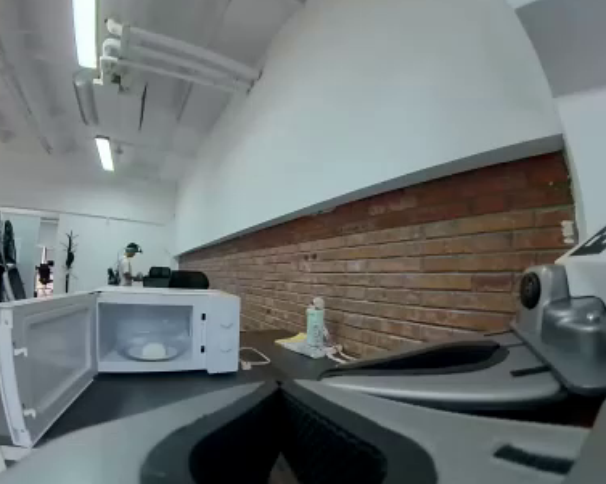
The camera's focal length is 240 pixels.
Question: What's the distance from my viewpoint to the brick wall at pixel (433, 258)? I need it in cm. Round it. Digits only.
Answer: 82

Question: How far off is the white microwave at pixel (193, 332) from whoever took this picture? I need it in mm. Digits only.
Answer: 672

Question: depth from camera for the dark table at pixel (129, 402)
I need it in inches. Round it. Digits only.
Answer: 16

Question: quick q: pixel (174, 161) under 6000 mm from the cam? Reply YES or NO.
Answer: YES

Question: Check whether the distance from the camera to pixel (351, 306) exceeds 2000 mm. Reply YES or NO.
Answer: NO

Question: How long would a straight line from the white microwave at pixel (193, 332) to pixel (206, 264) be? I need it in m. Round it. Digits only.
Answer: 2.47

